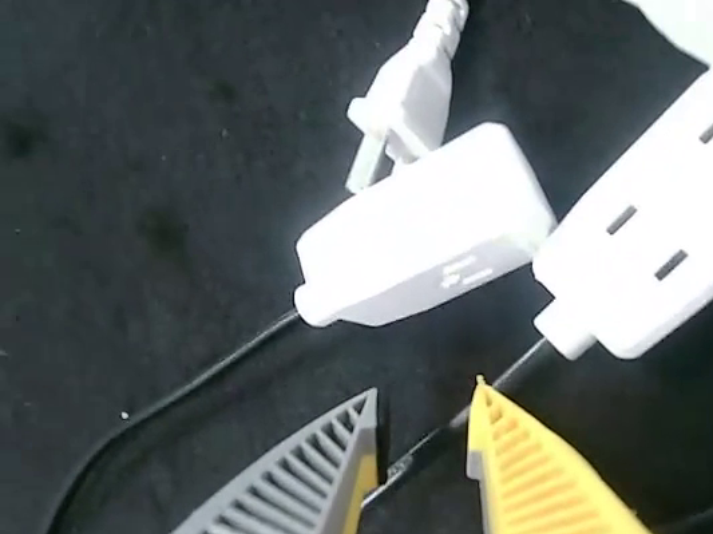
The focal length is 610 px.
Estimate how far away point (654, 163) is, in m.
0.112
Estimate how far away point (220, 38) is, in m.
0.166
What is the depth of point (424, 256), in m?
0.117
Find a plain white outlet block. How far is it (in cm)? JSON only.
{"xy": [423, 246], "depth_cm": 11.7}
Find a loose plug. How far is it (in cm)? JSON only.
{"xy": [403, 99], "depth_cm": 12.9}
